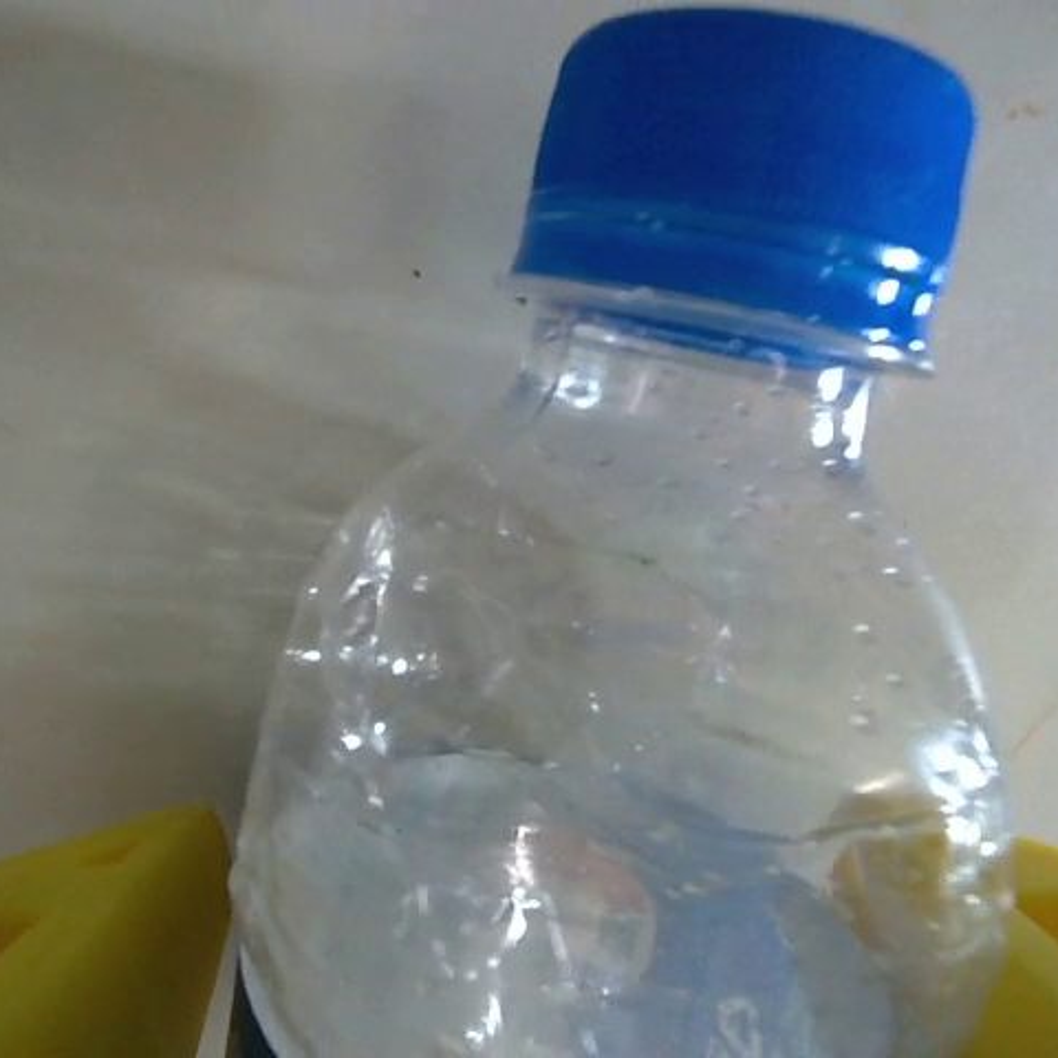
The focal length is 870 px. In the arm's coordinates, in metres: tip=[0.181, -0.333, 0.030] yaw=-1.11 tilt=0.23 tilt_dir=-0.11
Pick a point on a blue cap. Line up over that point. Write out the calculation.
Blue cap: at (748, 153)
Where the gripper would land: (531, 850)
Offset right in the picture ~ 0.012 m
Offset up in the picture ~ 0.067 m
Picture right, in the arm's axes = (cos(yaw), sin(yaw)) = (cos(-1.11), sin(-1.11)) = (0.445, -0.896)
Picture up, in the arm's axes = (-sin(yaw), cos(yaw)) = (0.896, 0.445)
Move = offset right * picture right + offset up * picture up = 0.012 * (0.445, -0.896) + 0.067 * (0.896, 0.445) = (0.065, 0.019) m
New position = tip + move = (0.181, -0.333) + (0.065, 0.019) = (0.246, -0.314) m
Length of the move = sqrt(0.065**2 + 0.019**2) = 0.068 m
Already lined up (within 0.02 m)? 0.068 >= 0.02, so no
